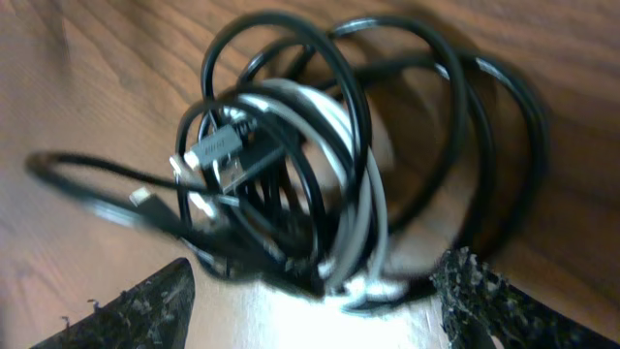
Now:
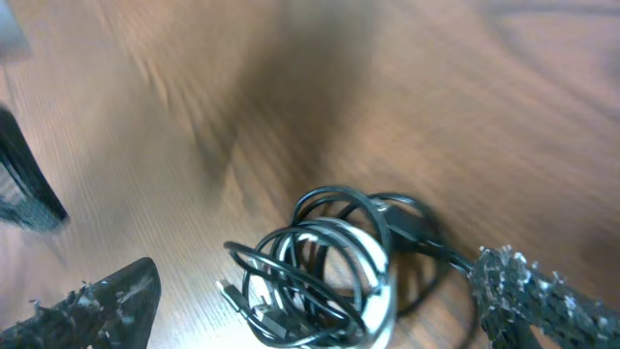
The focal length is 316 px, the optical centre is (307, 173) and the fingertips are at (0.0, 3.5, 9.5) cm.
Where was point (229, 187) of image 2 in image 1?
[101, 72]
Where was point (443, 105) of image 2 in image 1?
out of view
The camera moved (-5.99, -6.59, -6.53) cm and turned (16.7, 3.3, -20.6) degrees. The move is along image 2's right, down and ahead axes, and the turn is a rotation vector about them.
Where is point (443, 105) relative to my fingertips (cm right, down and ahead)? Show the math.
Match in image 1: out of view, so can't triangulate
Depth by eye ≈ 23.1 cm
Right of the camera = (x - centre x) × depth / focal length = (443 - 307) × 23.1 / 316 = 9.9 cm
Down from the camera = (y - centre y) × depth / focal length = (105 - 173) × 23.1 / 316 = -5.0 cm
Offset = (right, down, depth) - fingertips = (9.9, -5.0, 23.1) - (0.0, 3.5, 9.5) = (9.9, -8.5, 13.6) cm
Between the fingers? no
